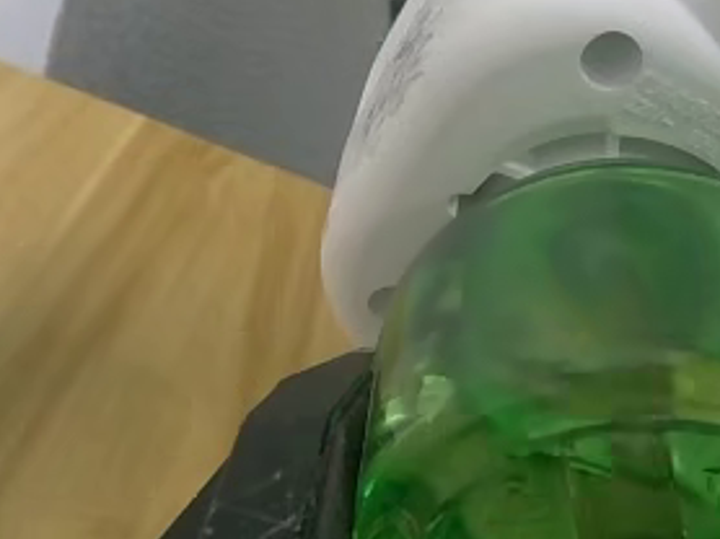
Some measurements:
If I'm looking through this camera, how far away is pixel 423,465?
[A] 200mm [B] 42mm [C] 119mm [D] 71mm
D
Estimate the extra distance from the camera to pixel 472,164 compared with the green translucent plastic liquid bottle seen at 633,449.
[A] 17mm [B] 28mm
B
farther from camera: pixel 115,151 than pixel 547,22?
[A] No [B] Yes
B
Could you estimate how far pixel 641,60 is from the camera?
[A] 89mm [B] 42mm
A
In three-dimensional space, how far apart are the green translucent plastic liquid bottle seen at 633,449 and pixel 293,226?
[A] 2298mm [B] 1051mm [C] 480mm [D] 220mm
C
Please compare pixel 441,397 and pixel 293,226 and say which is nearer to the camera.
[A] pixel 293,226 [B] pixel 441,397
B
